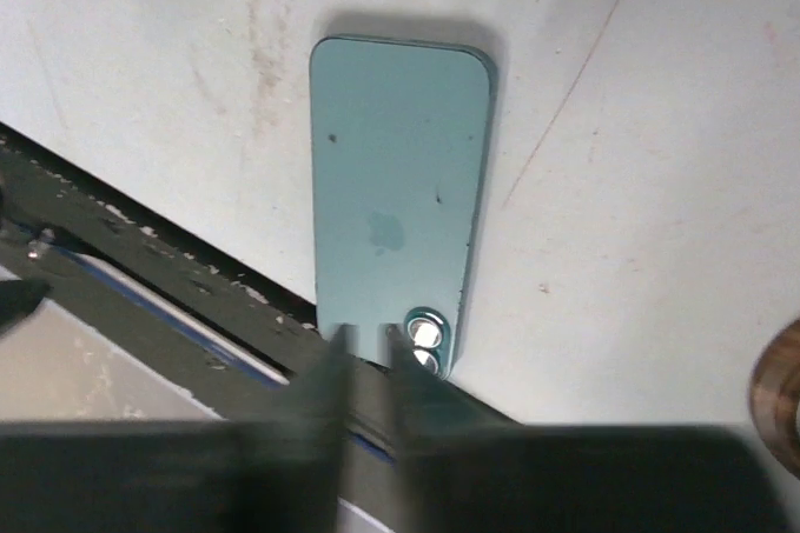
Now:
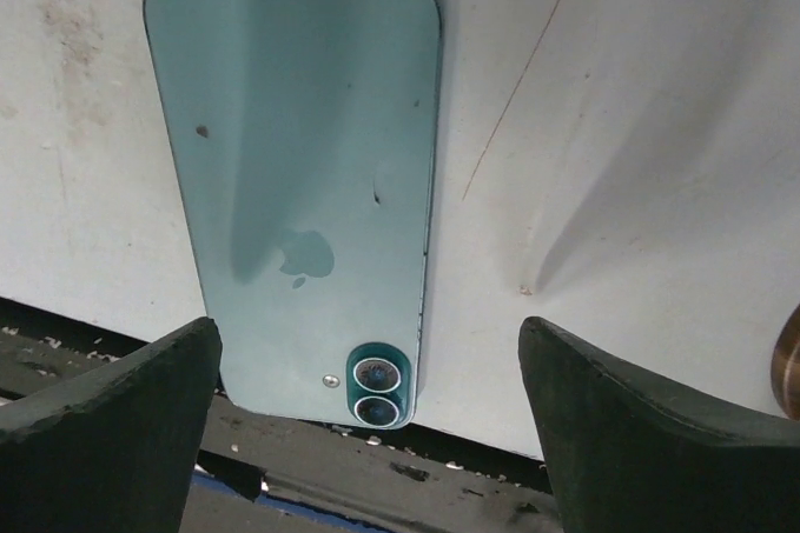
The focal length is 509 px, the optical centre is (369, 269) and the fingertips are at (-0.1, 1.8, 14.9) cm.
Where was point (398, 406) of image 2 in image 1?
[438, 362]
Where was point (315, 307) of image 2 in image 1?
[388, 272]
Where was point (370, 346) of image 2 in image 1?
[422, 309]
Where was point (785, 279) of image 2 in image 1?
[757, 315]
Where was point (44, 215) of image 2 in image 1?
[226, 180]
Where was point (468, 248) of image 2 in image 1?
[502, 247]
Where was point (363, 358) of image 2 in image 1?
[416, 317]
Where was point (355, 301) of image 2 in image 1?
[415, 273]
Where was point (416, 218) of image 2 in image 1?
[464, 217]
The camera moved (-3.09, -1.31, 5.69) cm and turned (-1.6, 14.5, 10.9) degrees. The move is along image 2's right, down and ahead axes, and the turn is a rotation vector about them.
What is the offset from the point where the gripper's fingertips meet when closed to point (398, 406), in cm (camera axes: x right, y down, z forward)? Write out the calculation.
Match in image 1: (438, 362)
Lens distortion: small
Without the rotation = (438, 362) rotated by (1.6, -14.5, -10.9) degrees = (324, 345)
Shift in x = 324 - 398 = -74 px
Pixels from centre = 324 - 369 = -45 px
Depth = (focal length * move right - pixels from centre * move ahead) / shift = (509 * (-3.09) - (-45) * 5.69) / (-74) = (-1572.81 - (-256.05)) / (-74) = -1316.76 / (-74) = 17.8 cm
Right of the camera = (x - centre x) * depth / focal length = (398 - 369) * 17.8 / 509 = 1.0 cm
Down from the camera = (y - centre y) * depth / focal length = (406 - 269) * 17.8 / 509 = 4.8 cm
From the fingertips = (right, down, depth) - fingertips = (1.0, 4.8, 17.8) - (-0.1, 1.8, 14.9) = (1.1, 3.0, 2.9) cm
Between the fingers? no
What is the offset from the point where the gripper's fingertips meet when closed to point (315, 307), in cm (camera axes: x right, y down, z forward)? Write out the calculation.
Match in image 1: (388, 272)
Lens distortion: small
Without the rotation = (388, 272) rotated by (1.6, -14.5, -10.9) degrees = (257, 266)
Shift in x = 257 - 315 = -58 px
Pixels from centre = 257 - 369 = -112 px
Depth = (focal length * move right - pixels from centre * move ahead) / shift = (509 * (-3.09) - (-112) * 5.69) / (-58) = (-1572.81 - (-637.28)) / (-58) = -935.53 / (-58) = 16.1 cm
Right of the camera = (x - centre x) * depth / focal length = (315 - 369) * 16.1 / 509 = -1.7 cm
Down from the camera = (y - centre y) * depth / focal length = (307 - 269) * 16.1 / 509 = 1.2 cm
From the fingertips = (right, down, depth) - fingertips = (-1.7, 1.2, 16.1) - (-0.1, 1.8, 14.9) = (-1.6, -0.6, 1.2) cm
Between the fingers? maybe
